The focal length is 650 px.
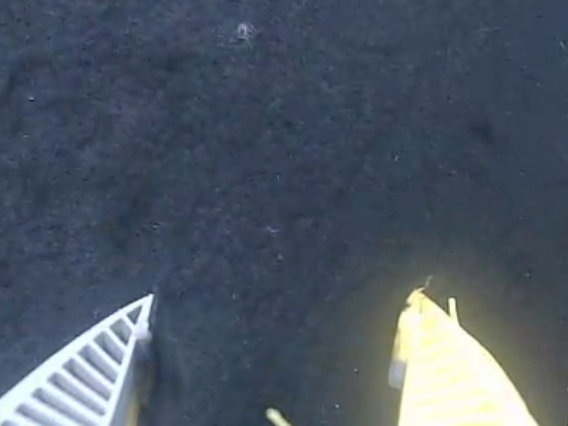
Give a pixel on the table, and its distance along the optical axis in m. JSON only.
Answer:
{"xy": [225, 104], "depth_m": 0.230}

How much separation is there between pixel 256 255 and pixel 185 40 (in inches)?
3.55

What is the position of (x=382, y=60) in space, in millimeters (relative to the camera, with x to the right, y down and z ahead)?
(39, -60, 261)

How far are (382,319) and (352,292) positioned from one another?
0.012 meters

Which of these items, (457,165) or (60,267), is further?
(457,165)

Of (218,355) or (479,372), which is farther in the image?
(218,355)

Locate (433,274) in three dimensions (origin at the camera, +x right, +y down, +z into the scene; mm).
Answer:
(49, 20, 217)

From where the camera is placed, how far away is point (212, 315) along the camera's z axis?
0.623 ft

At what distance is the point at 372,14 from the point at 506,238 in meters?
0.107

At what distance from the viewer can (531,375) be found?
0.677 ft

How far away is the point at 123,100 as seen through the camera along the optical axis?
0.719ft

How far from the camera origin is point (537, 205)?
24.3 centimetres

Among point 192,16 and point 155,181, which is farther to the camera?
point 192,16

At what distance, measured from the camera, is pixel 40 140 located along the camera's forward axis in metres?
0.203

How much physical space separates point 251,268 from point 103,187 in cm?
5.3

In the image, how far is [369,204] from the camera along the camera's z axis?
22.4 cm

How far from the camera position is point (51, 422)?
0.304ft

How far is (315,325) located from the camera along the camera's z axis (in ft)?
0.645
